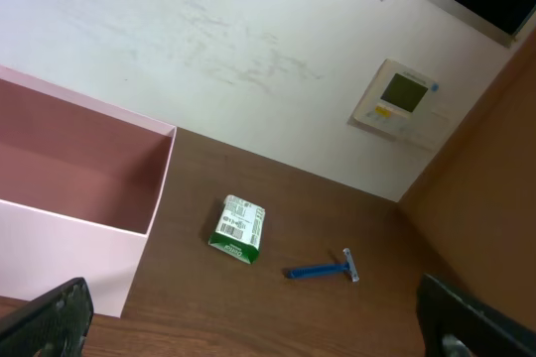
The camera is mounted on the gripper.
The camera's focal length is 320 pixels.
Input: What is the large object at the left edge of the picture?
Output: An open pink box
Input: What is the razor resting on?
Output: The razor is on the brown wooden surface.
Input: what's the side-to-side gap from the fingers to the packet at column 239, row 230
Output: 0.8 cm to the left, approximately.
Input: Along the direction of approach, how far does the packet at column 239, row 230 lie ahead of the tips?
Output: Still 24.1 cm.
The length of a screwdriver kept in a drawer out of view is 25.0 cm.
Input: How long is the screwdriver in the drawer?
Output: The screwdriver is 25.0 cm long.
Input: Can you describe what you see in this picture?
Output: A brown wooden surface against a pale wall holds an open pink box, a small green and white packet and a blue razor, with a thermostat-like panel on the wall and dark gripper fingers at the bottom edges.
